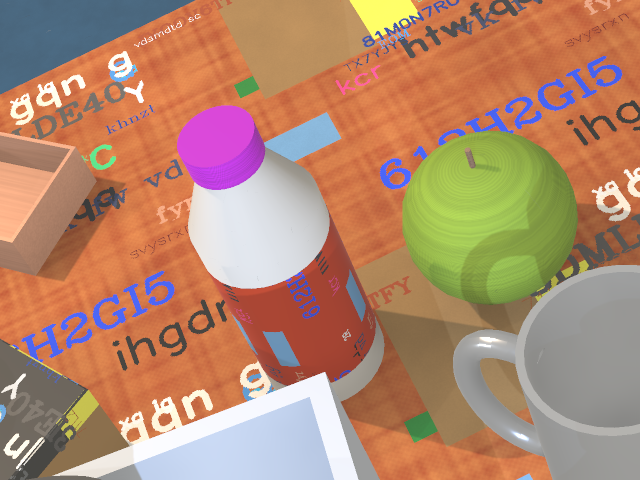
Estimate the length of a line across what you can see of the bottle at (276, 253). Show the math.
Physical size ≈ 5.1 cm
Edge pixels: (216, 284), (334, 225)
Apparent size = √((334 − 216)² + (284 − 225)²) = 132 px
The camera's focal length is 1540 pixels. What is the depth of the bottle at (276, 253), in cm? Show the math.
Depth = focal length × physical size ÷ apparent size = 1540 × 5.1 ÷ 132 = 59.5 cm
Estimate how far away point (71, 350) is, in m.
0.716
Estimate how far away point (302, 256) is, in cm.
58.8
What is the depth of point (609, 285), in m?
0.528
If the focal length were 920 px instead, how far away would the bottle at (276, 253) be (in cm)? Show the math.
Depth = focal length × physical size ÷ apparent size = 920 × 5.1 ÷ 132 = 35.5 cm
